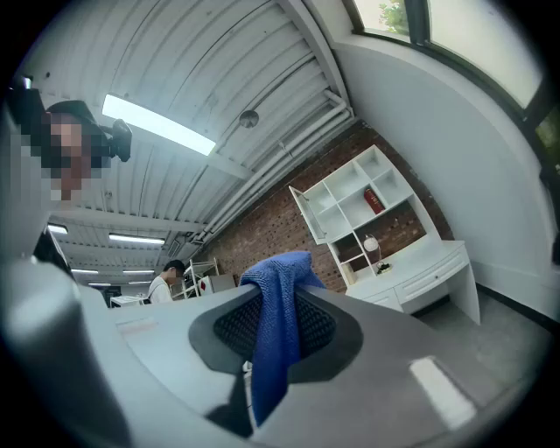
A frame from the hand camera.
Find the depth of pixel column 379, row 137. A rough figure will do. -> 4 feet
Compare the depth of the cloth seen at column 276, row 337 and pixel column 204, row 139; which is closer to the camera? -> the cloth seen at column 276, row 337
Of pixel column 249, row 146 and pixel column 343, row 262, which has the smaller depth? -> pixel column 343, row 262
